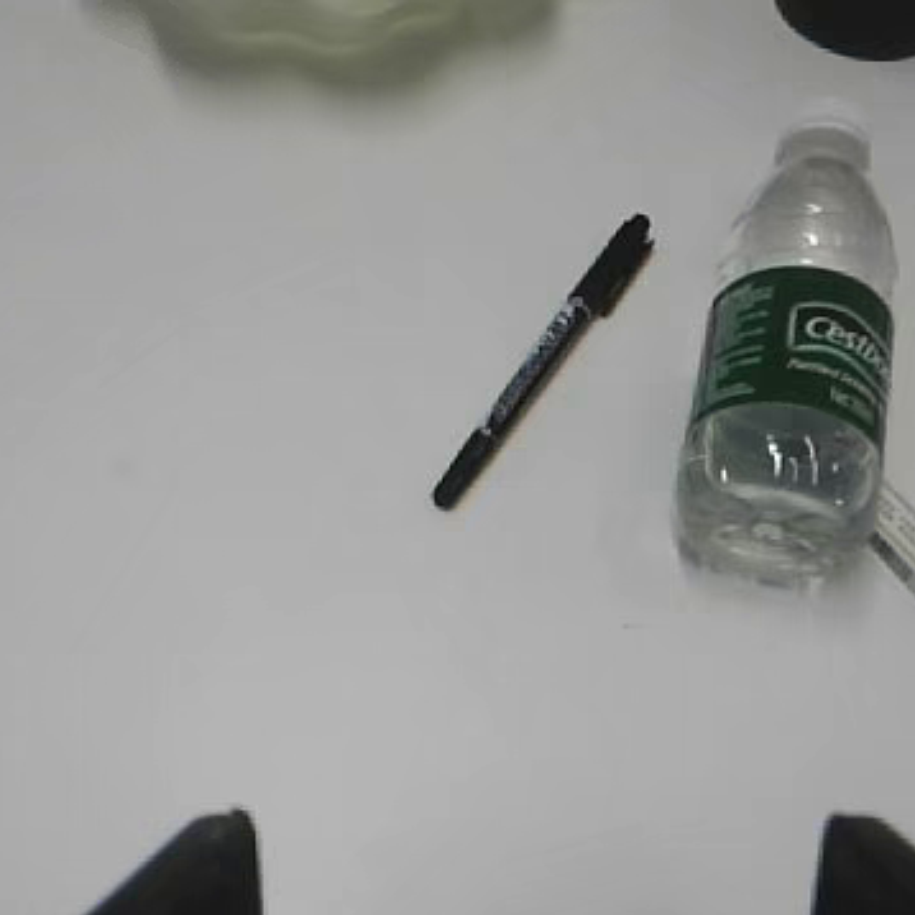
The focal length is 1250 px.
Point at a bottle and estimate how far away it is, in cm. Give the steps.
Pixel: (788, 428)
Endpoints: (708, 337), (888, 361)
Size in the image = √((888 - 708)² + (361 - 337)²) = 182 px
True size ≈ 5.4 cm
Depth = focal length · true size / size in the image = 1250 · 5.4 / 182 = 37.1 cm
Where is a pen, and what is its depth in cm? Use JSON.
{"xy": [599, 292], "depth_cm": 44.2}
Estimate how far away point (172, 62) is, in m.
0.51
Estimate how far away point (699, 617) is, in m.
0.39
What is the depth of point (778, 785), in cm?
36.2
